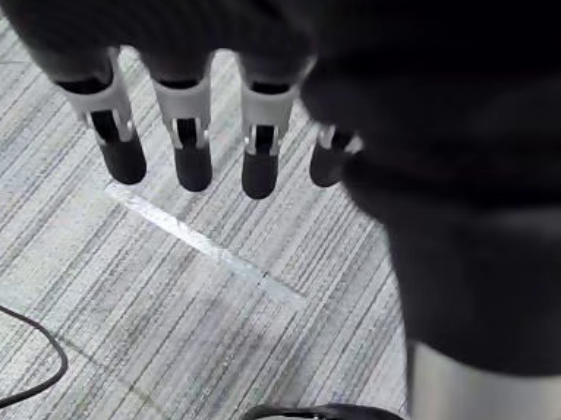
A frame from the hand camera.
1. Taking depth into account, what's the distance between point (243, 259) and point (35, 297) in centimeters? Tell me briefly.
roughly 29.4 centimetres
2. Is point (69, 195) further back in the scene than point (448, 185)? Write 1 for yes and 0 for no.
1
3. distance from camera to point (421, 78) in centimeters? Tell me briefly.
Depth: 7.2 centimetres.
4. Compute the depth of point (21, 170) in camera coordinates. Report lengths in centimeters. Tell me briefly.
Close to 66.3 centimetres.
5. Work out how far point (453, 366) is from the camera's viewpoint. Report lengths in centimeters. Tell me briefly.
9.9 centimetres, roughly.
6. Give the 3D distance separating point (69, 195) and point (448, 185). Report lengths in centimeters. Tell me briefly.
Approximately 66.4 centimetres.
